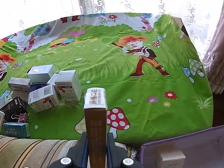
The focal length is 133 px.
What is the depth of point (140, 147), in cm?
24.2
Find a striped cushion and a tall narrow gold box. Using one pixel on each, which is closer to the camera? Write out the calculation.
Striped cushion: pixel (10, 161), depth: about 16.3 cm
Tall narrow gold box: pixel (96, 126), depth: about 9.0 cm
Comparison: 9.0 < 16.3
Closer: tall narrow gold box
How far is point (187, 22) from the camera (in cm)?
58.5
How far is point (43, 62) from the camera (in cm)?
46.0
